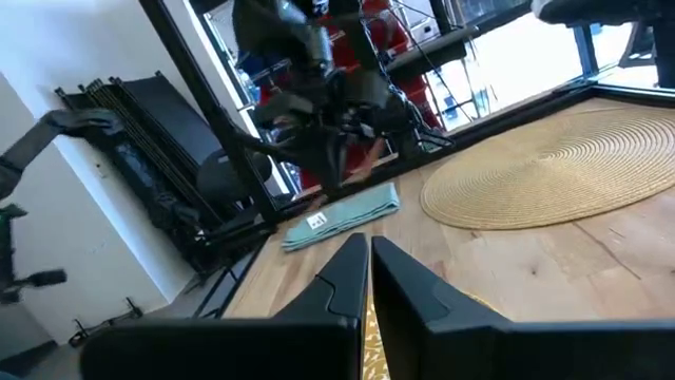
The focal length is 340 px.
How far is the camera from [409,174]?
0.73m

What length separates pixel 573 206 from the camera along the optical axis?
1.277 feet

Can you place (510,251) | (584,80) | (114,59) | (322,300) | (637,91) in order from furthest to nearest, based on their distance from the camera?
(114,59) → (584,80) → (637,91) → (510,251) → (322,300)

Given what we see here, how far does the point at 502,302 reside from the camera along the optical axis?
314 mm

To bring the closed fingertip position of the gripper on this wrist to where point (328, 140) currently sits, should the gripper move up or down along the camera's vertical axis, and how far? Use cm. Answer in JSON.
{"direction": "up", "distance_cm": 7.3}

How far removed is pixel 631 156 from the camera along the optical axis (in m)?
0.43

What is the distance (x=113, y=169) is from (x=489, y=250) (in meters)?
2.49

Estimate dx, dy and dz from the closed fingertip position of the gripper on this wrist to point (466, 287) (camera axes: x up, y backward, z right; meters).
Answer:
(-0.080, -0.242, 0.122)

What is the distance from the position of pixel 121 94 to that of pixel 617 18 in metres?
2.39

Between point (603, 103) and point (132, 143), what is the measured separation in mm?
2322

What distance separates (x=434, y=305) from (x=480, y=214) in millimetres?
438

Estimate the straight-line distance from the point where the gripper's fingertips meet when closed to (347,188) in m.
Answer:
0.68

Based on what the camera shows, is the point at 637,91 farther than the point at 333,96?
Yes

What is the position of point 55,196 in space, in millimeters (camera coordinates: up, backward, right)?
(-31, -2067, -1729)

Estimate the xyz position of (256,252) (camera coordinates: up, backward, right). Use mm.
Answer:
(-128, -717, -170)

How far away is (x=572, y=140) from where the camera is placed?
0.53 metres

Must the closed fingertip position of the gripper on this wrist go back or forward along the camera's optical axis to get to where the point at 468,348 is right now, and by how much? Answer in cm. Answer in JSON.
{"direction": "back", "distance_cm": 6.5}

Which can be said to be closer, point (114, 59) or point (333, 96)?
point (333, 96)

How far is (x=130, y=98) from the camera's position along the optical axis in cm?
210.7

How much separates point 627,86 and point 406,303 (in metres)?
0.73

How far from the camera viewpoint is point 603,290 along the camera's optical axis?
0.28 m

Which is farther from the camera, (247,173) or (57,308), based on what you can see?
(57,308)

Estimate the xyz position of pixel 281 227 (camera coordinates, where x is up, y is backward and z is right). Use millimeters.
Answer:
(-83, -794, -132)

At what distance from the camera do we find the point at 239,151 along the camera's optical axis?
2.332 ft

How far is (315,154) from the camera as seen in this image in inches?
14.81

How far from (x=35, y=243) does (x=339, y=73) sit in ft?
8.86

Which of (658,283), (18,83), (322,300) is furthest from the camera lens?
(18,83)
